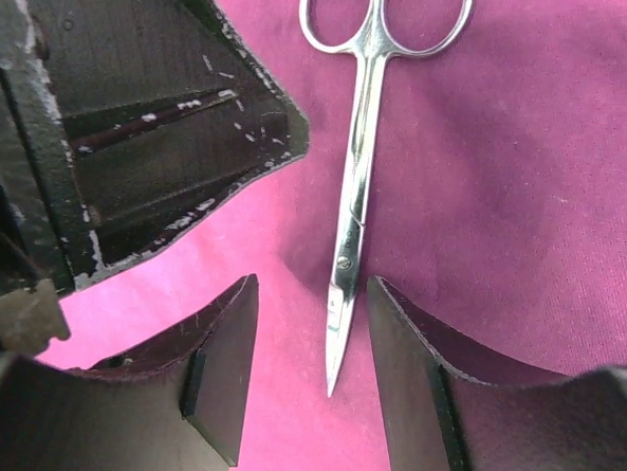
the spot at pixel 192,157 vs the spot at pixel 513,350 farther: the spot at pixel 513,350
the spot at pixel 344,439 vs the spot at pixel 625,423 farther: the spot at pixel 344,439
the spot at pixel 226,64 vs the spot at pixel 480,123 farther: the spot at pixel 480,123
line length the spot at pixel 226,64 to the spot at pixel 192,157: 2.3 centimeters
measured depth of the spot at pixel 281,7: 14.1 centimeters
